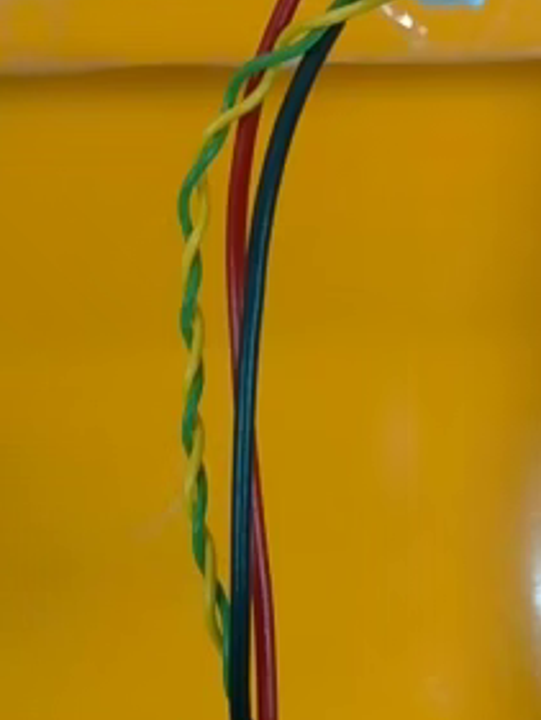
Distance from camera to the spot at (475, 362): does it exceed 16 centimeters? Return a boolean. True
What's the distance to the spot at (180, 344) from the camera position? Roughly is fine. About 28 centimeters
distance camera the spot at (383, 262)
Roughly is fine. About 27 centimeters
